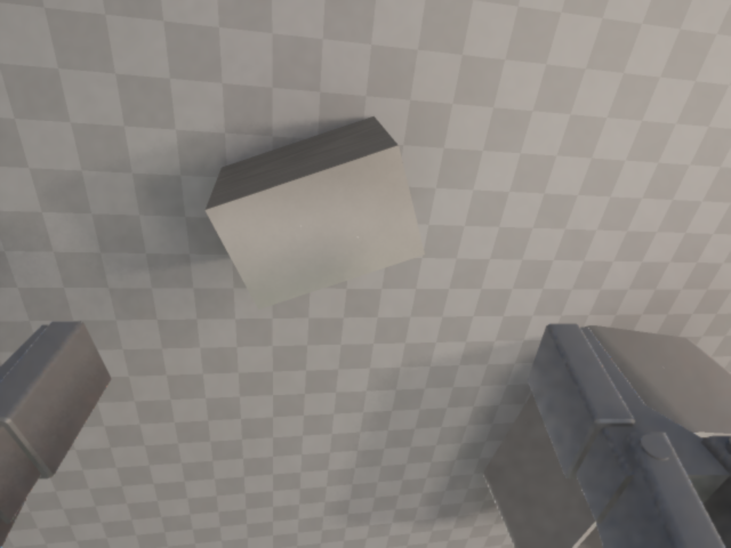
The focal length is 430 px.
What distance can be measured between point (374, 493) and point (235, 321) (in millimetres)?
183

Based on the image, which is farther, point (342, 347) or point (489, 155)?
point (342, 347)

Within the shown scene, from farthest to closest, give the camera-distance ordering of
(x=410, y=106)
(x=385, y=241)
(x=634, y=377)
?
1. (x=634, y=377)
2. (x=410, y=106)
3. (x=385, y=241)

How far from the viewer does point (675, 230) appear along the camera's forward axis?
9.24 inches

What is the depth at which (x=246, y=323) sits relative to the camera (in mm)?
221

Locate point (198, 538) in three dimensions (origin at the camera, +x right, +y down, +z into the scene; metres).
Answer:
(-0.120, 0.190, 0.311)

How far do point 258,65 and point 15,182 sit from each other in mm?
106

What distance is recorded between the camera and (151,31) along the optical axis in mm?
151

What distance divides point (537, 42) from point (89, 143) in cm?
18.0

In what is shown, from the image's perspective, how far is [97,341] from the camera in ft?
0.698

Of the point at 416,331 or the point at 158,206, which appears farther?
the point at 416,331

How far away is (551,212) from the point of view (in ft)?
0.709

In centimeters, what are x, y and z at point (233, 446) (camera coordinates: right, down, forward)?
(-8.1, 10.7, 26.7)

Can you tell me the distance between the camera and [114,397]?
0.233 metres

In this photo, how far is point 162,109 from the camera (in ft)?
0.539

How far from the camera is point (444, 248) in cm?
21.7

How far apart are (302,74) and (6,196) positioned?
0.126m

